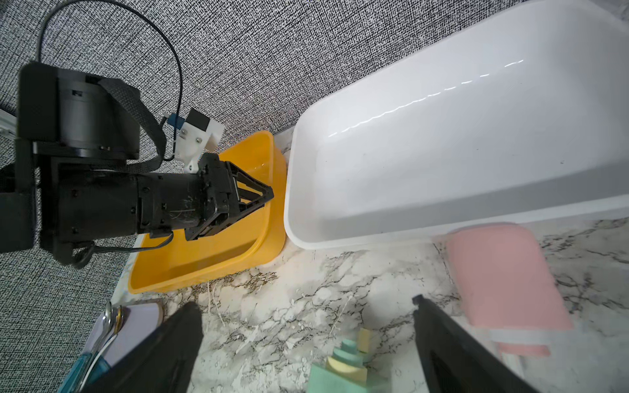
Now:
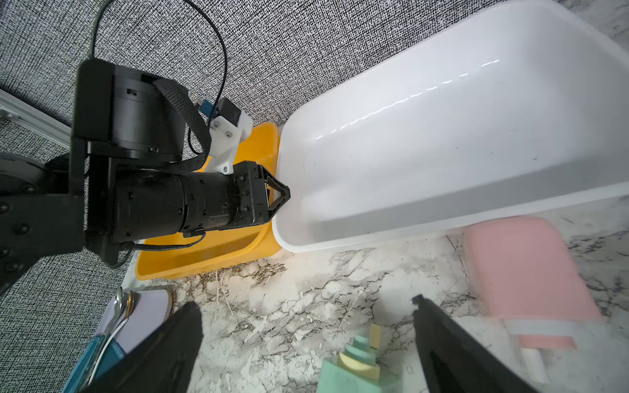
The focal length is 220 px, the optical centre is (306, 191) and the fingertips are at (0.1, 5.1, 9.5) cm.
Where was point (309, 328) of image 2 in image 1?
[300, 335]
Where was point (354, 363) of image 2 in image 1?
[341, 366]
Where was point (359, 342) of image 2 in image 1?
[347, 345]
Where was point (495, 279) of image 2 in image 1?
[476, 288]
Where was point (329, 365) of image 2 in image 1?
[317, 369]
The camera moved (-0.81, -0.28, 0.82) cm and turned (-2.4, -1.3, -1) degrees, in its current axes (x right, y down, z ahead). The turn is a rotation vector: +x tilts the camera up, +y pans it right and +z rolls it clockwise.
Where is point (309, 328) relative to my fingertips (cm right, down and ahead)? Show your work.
Match in image 1: (300, 335)
Lens distortion: small
Corrected for the turn = (300, 335) rotated by (2.4, 1.3, 1) degrees = (303, 322)
Shift in x = 303 - 309 = -6 px, too small to triangulate
Depth ~ 28.6 cm
Right of the camera ~ 0.4 cm
Down from the camera ~ 16.7 cm
Offset = (right, down, depth) - fingertips = (0.4, 16.7, 28.6) - (0.1, 5.1, 9.5) = (0.3, 11.6, 19.1) cm
Between the fingers? no
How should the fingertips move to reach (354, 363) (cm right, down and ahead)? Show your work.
Match in image 1: (341, 366)
Lens distortion: small
Corrected for the turn = (341, 366) rotated by (2.4, 1.3, 1) degrees = (342, 353)
Shift in x = 342 - 354 = -12 px
Pixels from centre = 342 - 306 = 36 px
Depth = (focal length * move right - pixels from centre * move ahead) / shift = (220 * (-0.81) - 36 * 0.82) / (-12) = (-178.2 - 29.52) / (-12) = -207.72 / (-12) = 17.3 cm
Right of the camera ~ 3.8 cm
Down from the camera ~ 12.7 cm
Offset = (right, down, depth) - fingertips = (3.8, 12.7, 17.3) - (0.1, 5.1, 9.5) = (3.7, 7.6, 7.8) cm
Between the fingers? no
